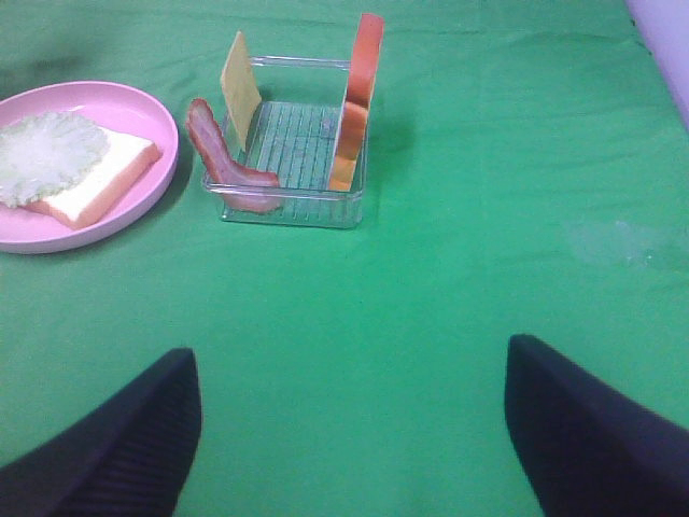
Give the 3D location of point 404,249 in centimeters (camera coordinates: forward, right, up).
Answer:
(45.0, 5.0, -0.8)

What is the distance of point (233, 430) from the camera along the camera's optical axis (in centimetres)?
35.3

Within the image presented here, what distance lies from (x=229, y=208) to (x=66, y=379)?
18.2 centimetres

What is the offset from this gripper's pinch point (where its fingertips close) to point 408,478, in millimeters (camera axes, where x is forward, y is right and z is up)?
(215, 39, -116)

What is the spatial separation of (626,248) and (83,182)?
1.510 ft

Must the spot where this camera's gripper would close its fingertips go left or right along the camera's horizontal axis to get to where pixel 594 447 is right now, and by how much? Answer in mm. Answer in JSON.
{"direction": "right", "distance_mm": 42}

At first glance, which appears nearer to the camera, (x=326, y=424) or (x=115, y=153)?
(x=326, y=424)

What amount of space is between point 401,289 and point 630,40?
1.578 ft

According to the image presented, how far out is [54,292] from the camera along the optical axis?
1.367ft

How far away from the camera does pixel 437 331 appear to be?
1.317ft

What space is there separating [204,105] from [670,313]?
1.299 ft

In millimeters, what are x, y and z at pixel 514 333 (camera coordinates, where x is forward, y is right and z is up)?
(402, 126, -70)

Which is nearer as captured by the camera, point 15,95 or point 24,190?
point 24,190

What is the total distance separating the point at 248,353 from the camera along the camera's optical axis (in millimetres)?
387

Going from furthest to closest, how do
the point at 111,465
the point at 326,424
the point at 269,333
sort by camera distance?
the point at 269,333 > the point at 326,424 > the point at 111,465

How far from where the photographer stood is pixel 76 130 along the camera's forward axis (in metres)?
0.502

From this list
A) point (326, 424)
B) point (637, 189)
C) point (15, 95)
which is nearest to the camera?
point (326, 424)

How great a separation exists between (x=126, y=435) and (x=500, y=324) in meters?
0.351

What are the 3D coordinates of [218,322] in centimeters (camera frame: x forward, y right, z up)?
(40.3, -9.5, -6.2)

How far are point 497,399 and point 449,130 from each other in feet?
0.936

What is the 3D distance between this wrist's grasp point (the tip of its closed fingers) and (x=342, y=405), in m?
0.256

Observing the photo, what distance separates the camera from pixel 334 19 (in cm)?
68.4

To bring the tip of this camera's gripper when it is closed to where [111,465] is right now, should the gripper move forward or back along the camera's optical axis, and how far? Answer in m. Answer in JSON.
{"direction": "back", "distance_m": 0.034}

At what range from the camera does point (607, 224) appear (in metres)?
0.472

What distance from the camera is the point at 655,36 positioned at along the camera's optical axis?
65.3 centimetres

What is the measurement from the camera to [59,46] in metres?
0.630

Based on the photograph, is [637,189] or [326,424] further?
[637,189]
